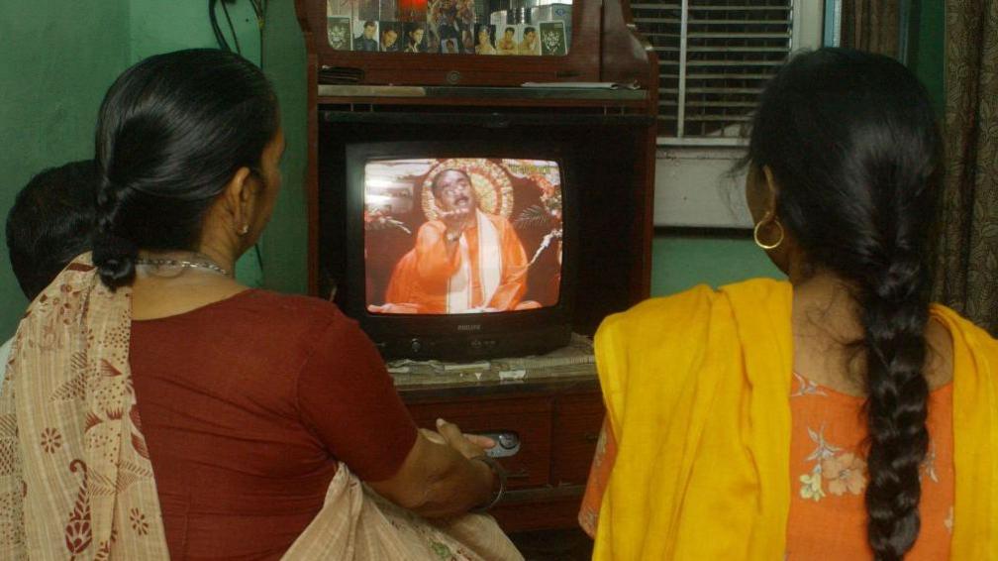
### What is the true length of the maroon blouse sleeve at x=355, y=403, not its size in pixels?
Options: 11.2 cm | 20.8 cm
20.8 cm

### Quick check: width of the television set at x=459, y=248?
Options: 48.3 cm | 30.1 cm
48.3 cm

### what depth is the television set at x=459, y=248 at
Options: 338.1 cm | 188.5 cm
338.1 cm

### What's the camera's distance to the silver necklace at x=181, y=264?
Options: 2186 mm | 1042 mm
2186 mm

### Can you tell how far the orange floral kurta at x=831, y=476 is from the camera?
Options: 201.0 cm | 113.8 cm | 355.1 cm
201.0 cm

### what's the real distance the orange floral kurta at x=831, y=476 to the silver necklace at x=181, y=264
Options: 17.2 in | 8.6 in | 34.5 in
34.5 in

